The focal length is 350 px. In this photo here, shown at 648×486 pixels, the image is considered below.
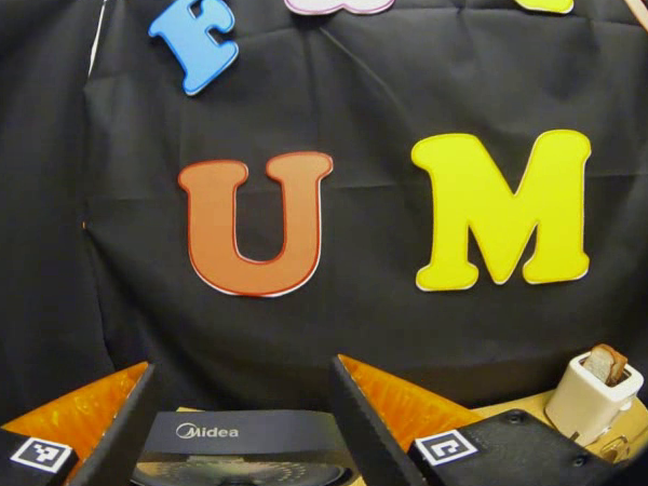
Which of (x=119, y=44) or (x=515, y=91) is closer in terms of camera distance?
(x=515, y=91)

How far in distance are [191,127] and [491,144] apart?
0.568 m

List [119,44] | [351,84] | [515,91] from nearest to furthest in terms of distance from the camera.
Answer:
[515,91]
[351,84]
[119,44]

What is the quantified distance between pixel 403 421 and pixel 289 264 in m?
0.495

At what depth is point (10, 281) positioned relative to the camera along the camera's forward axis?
51.0 centimetres

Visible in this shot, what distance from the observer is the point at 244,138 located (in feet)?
1.965

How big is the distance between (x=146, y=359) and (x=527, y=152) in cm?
90.2

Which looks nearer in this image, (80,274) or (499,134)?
(499,134)

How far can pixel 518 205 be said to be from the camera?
48.2 cm

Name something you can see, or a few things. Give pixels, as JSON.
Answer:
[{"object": "raised lid", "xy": [241, 459]}]

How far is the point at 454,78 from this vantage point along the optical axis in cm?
47.8

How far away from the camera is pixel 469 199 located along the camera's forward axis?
0.506 metres

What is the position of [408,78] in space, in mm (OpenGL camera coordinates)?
(158, 304, -502)

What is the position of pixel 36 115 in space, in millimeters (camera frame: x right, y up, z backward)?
(-654, 340, -530)

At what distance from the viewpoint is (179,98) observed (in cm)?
62.8

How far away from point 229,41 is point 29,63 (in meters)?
0.511

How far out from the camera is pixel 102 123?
642 millimetres

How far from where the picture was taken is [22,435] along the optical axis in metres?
0.052
